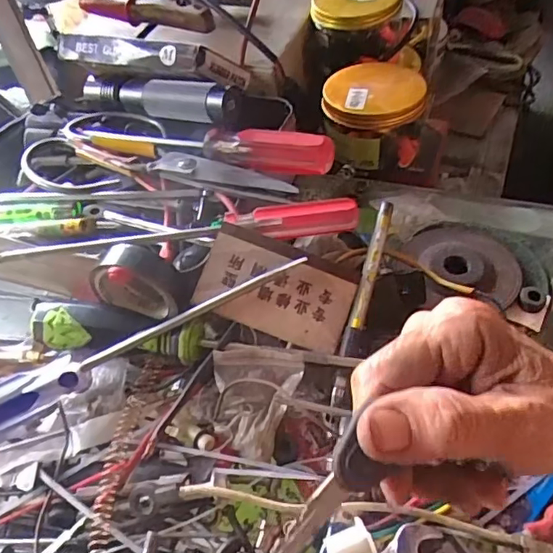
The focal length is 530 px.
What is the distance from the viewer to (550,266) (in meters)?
0.38

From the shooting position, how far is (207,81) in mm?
395

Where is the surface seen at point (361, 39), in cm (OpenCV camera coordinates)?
(8.1, -22.5, 51.0)

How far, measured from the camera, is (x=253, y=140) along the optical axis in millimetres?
364

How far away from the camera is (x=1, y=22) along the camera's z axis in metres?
0.47

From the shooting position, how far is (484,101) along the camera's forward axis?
2.339 ft

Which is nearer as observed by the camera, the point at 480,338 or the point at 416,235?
the point at 480,338

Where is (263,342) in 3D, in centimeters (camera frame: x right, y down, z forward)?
(-0.8, 3.9, 31.3)

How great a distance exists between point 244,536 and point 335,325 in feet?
0.41

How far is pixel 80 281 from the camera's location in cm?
37.6

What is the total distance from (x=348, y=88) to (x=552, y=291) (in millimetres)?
222

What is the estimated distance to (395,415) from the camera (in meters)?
0.17

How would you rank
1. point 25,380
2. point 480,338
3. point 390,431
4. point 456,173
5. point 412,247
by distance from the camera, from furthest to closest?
point 456,173, point 412,247, point 25,380, point 480,338, point 390,431

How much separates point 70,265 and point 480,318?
26.8cm

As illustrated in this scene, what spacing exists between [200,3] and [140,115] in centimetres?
11.5

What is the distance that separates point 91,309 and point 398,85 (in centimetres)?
30.0

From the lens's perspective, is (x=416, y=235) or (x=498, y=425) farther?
(x=416, y=235)

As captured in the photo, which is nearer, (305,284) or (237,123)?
(305,284)

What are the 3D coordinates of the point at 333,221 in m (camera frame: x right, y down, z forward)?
(0.036, -0.034, 0.335)

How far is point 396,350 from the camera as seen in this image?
0.632ft

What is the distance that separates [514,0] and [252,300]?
2.822 feet

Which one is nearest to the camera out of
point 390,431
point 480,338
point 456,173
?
point 390,431

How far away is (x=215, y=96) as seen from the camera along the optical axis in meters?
0.38
